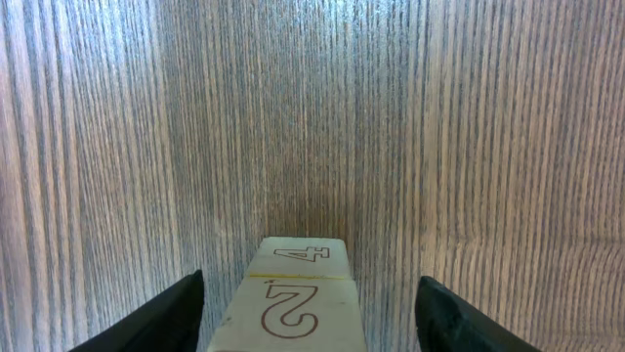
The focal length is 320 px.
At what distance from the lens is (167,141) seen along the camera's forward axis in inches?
4.48

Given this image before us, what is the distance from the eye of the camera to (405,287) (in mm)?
117

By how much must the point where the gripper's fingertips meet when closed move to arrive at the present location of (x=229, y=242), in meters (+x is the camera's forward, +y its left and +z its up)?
(0.023, 0.029, 0.010)

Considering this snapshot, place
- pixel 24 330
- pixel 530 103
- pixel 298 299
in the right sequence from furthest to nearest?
1. pixel 24 330
2. pixel 530 103
3. pixel 298 299

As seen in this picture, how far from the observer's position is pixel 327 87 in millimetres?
108

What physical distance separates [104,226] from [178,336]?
64 millimetres

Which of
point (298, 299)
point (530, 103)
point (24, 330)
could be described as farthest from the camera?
point (24, 330)

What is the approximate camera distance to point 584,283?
0.375 feet

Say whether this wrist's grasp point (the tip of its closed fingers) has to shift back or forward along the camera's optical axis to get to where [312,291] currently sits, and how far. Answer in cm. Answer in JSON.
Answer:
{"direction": "back", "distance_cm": 1.7}

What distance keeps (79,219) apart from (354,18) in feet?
0.41

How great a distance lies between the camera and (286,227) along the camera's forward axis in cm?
11.6

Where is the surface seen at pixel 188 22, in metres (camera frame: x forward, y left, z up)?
(0.107, 0.041, 0.052)

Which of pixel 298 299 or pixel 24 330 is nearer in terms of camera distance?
pixel 298 299

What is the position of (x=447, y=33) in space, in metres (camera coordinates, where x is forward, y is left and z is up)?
(0.103, -0.045, 0.046)

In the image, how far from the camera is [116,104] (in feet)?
0.37

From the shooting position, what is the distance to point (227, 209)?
0.382ft

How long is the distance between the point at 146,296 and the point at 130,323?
68 millimetres

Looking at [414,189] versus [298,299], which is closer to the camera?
[298,299]

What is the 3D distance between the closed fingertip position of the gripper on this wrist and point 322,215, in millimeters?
29

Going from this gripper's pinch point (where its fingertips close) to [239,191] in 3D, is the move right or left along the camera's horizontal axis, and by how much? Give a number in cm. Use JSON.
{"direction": "left", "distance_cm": 2.5}

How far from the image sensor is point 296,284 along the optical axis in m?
0.08

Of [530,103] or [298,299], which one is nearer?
[298,299]

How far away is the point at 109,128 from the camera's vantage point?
0.11 m

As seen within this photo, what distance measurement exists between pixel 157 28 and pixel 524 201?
0.14 meters

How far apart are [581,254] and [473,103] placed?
68 millimetres

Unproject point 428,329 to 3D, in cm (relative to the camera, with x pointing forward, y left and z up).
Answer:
(8.5, -3.2, -4.1)

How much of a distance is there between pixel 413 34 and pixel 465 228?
69 millimetres
